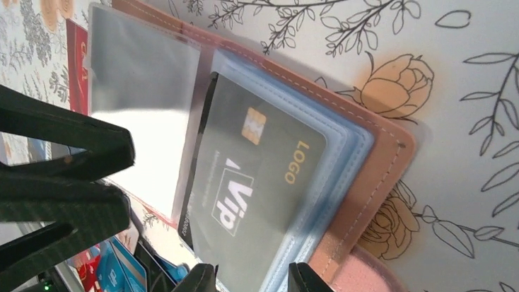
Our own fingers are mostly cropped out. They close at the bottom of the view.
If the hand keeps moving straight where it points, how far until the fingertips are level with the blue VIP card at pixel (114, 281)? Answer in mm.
125 mm.
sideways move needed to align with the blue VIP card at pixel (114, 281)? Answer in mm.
Left: 125 mm.
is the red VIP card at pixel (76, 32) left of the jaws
Yes.
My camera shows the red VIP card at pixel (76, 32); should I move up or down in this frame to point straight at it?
Up.
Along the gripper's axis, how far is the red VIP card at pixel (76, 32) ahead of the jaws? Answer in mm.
168 mm.
